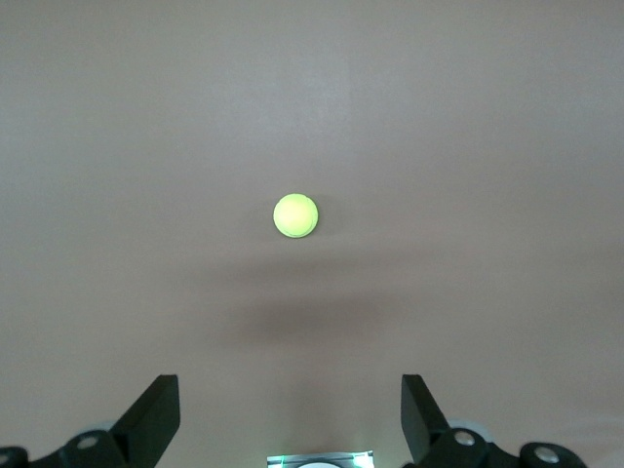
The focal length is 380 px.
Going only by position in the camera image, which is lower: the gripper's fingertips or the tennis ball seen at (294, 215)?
The gripper's fingertips.

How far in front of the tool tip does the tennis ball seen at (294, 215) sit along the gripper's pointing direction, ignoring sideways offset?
15.2 inches.

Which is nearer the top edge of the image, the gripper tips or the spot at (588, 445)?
The gripper tips.

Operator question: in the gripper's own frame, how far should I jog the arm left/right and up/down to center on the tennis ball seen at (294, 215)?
Left by 0.8 inches; up by 2.4 inches.

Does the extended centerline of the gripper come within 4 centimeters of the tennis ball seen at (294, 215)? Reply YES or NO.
NO.

